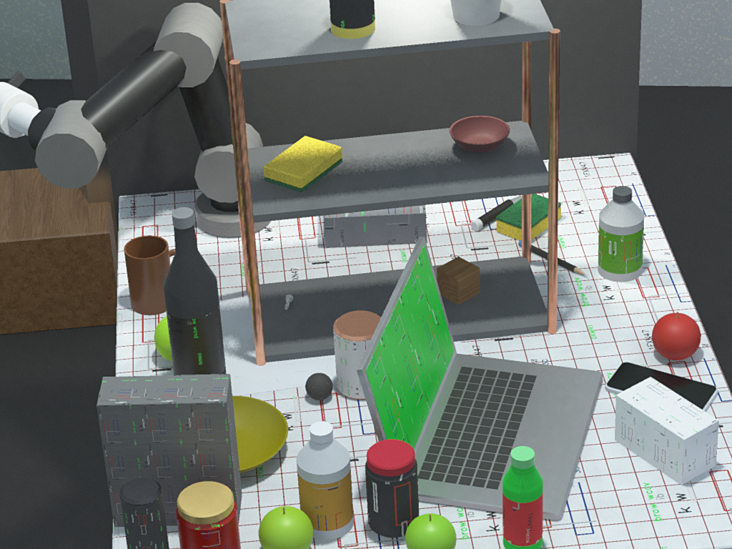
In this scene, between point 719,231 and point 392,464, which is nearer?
point 392,464

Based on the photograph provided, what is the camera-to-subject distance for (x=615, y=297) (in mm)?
3072

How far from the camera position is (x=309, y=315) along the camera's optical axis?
3043mm

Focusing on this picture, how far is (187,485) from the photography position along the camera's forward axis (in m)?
2.62

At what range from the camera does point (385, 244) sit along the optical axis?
3224 millimetres

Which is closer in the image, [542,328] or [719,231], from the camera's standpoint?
[542,328]

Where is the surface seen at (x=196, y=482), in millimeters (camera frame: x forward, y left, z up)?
(2619, 222, -272)

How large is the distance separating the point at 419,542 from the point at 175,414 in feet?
1.15

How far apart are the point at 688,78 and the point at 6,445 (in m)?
2.19

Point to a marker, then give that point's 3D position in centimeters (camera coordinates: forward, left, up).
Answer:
(492, 214), at (326.3, -20.7, 9.8)

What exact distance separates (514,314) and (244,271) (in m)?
0.42

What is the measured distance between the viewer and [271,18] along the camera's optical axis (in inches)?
110.33

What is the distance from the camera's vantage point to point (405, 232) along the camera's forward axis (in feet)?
10.54

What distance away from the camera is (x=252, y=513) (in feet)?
8.78

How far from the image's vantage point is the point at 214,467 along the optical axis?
2.60m

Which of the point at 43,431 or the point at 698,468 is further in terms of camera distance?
the point at 43,431

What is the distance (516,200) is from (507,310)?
1.068 feet

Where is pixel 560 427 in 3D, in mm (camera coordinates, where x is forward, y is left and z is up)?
(2783, -270, -213)
